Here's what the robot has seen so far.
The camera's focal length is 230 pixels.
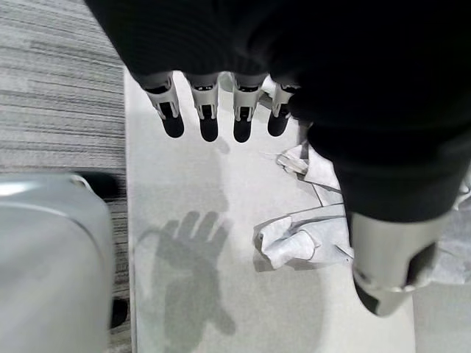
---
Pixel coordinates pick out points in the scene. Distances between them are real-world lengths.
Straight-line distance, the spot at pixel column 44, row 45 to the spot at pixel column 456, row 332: 110 centimetres.
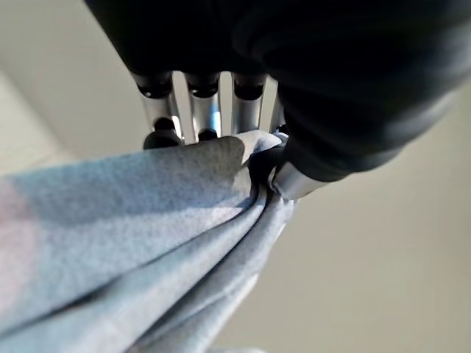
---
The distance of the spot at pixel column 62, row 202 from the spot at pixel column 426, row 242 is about 67 centimetres.
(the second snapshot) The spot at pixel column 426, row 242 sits 52 centimetres from the camera.
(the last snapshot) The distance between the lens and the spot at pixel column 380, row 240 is 50 centimetres.
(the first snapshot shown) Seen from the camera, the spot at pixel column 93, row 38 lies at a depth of 60 centimetres.
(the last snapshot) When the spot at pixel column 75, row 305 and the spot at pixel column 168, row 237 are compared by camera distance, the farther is the spot at pixel column 168, row 237.
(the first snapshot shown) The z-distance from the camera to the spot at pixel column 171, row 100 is 14 centimetres.
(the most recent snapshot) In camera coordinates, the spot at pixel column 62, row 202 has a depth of 6 centimetres.
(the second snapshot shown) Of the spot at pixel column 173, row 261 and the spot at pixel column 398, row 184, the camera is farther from the spot at pixel column 398, row 184.
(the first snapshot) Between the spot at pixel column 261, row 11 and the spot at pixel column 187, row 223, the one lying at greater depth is the spot at pixel column 187, row 223.
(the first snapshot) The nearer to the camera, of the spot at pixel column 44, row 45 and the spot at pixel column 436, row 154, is the spot at pixel column 436, row 154.
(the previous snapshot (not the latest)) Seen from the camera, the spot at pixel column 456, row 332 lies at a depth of 44 centimetres.
